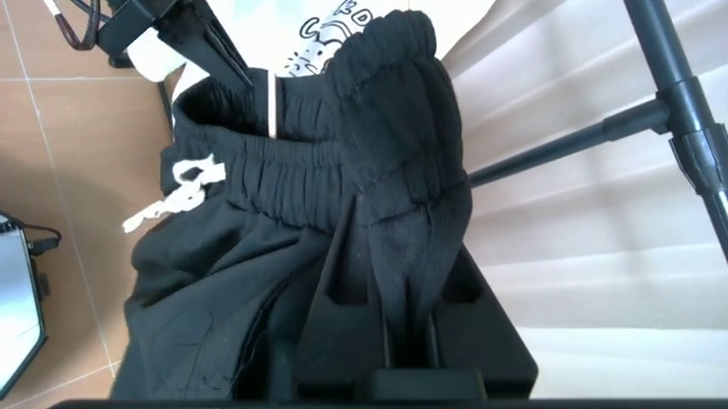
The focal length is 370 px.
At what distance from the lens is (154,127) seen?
3.918 feet

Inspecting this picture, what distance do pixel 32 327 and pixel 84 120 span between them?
2.100 feet

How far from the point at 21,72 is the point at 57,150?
24.3 cm

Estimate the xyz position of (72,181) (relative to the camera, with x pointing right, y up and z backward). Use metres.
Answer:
(-0.826, 0.072, -1.023)

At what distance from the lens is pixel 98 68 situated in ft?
3.722

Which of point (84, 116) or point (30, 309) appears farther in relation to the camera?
point (84, 116)

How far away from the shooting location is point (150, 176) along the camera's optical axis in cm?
115.2

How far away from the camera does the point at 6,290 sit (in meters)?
0.709

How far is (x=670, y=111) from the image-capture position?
0.949 feet

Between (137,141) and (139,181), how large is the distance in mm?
133

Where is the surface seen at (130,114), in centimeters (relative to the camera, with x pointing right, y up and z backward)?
(-74.7, 29.8, -116.0)

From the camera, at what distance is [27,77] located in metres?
1.021

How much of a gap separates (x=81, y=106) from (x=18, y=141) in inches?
7.40

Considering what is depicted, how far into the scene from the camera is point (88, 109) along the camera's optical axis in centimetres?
109.2

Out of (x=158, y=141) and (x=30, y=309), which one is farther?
(x=158, y=141)

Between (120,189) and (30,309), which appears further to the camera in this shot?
(120,189)

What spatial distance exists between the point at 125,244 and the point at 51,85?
1.690 ft

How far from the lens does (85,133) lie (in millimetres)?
1074

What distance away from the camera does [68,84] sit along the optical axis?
42.40 inches

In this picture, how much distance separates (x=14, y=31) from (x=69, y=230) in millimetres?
603

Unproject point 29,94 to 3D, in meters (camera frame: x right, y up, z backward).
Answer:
(-0.944, 0.317, -1.013)
